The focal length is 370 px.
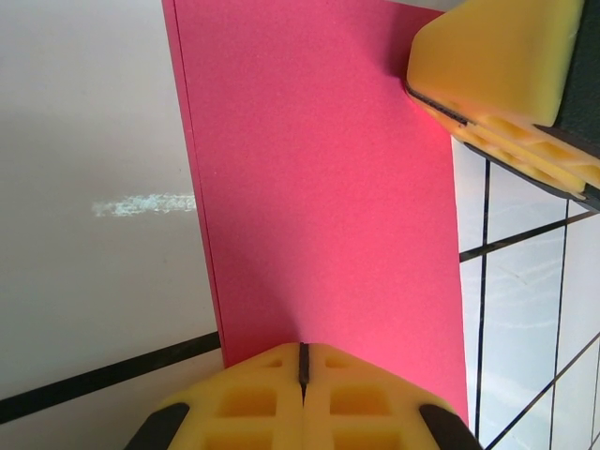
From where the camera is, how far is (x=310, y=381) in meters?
0.071

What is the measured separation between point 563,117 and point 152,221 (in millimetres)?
82

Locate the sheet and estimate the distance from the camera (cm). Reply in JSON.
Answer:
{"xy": [319, 187], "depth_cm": 9.6}

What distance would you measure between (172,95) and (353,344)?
0.083 m

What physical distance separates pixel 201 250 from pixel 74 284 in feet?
0.077

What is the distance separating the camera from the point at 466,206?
142 mm

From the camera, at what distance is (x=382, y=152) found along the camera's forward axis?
0.361 feet

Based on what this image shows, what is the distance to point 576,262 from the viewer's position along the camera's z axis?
235 mm

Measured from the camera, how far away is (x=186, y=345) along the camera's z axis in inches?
3.05

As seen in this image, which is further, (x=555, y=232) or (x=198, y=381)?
(x=555, y=232)

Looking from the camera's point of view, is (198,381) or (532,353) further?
(532,353)

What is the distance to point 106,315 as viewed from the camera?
0.221 ft

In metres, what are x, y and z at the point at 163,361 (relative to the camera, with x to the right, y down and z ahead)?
(-0.027, 0.027, 0.075)

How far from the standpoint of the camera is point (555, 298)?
21.6 cm

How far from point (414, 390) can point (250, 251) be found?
0.044 m

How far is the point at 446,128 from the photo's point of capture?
125mm

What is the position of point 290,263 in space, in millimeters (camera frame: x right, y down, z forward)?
(-2, 9, 93)
